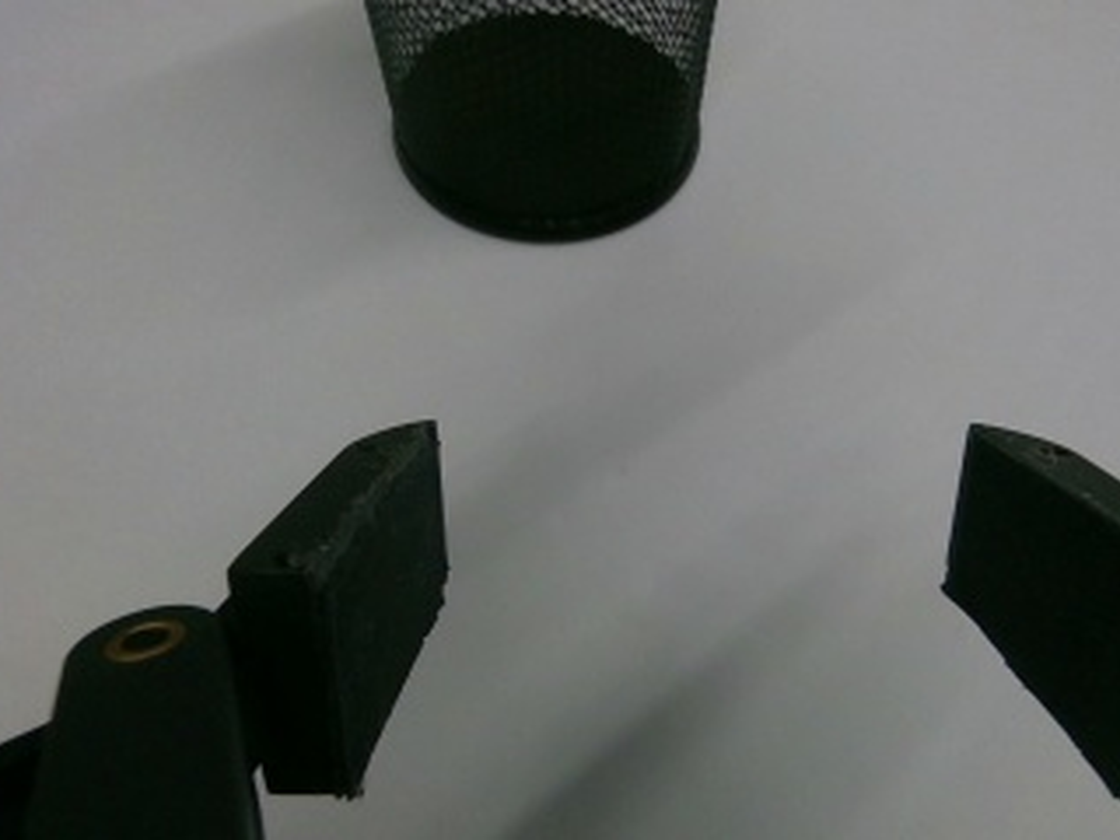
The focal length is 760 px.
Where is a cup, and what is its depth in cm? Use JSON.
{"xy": [547, 99], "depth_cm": 16.3}
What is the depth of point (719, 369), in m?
0.182
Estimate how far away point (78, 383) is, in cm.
17.2
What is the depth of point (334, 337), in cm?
18.0
